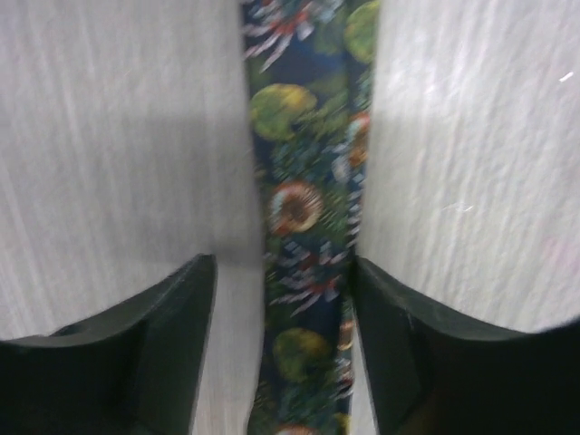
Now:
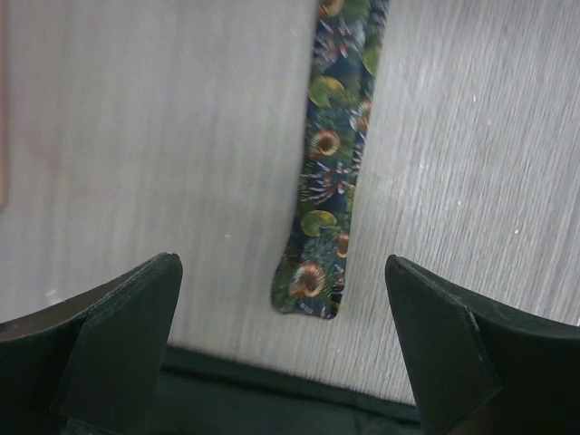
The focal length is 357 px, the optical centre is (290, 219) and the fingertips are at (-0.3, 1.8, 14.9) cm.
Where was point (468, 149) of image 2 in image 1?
[546, 170]
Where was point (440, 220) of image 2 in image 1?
[490, 282]
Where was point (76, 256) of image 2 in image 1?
out of view
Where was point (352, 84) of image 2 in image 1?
[330, 94]
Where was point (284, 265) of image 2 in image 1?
[259, 416]
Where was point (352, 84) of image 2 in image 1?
[332, 94]
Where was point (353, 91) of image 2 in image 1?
[335, 107]
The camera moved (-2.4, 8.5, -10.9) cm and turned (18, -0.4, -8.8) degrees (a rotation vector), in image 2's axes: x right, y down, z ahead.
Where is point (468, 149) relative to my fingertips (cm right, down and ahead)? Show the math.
Same point in image 1: (546, 170)
Lens distortion: small
With the camera's turn undone = (546, 170) rotated by (-18, 0.4, 8.8) degrees = (552, 324)
Parallax in y = 324 - 149 = 175 px
Pixels from centre = 324 - 219 = 105 px
Depth = (focal length · move down - pixels from centre · move ahead) / parallax = (357 · 8.5 - 105 · (-10.9)) / 175 = (3034.5 - (-1144.5)) / 175 = 4179 / 175 = 23.9 cm
Right of the camera = (x - centre x) · depth / focal length = (468 - 290) · 23.9 / 357 = 11.9 cm
Down from the camera = (y - centre y) · depth / focal length = (149 - 219) · 23.9 / 357 = -4.7 cm
Offset = (right, down, depth) - fingertips = (11.9, -4.7, 23.9) - (-0.3, 1.8, 14.9) = (12.2, -6.5, 9.0) cm
Between the fingers? no
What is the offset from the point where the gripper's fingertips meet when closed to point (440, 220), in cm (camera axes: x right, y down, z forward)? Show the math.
Same point in image 1: (490, 282)
Lens distortion: small
With the camera's turn undone = (490, 282) rotated by (-18, 0.4, 8.8) degrees = (497, 445)
Parallax in y = 445 - 220 = 225 px
Pixels from centre = 445 - 219 = 226 px
Depth = (focal length · move down - pixels from centre · move ahead) / parallax = (357 · 8.5 - 226 · (-10.9)) / 225 = (3034.5 - (-2463.4)) / 225 = 5497.9 / 225 = 24.4 cm
Right of the camera = (x - centre x) · depth / focal length = (440 - 290) · 24.4 / 357 = 10.3 cm
Down from the camera = (y - centre y) · depth / focal length = (220 - 219) · 24.4 / 357 = 0.1 cm
Offset = (right, down, depth) - fingertips = (10.3, 0.1, 24.4) - (-0.3, 1.8, 14.9) = (10.6, -1.7, 9.5) cm
Between the fingers? no
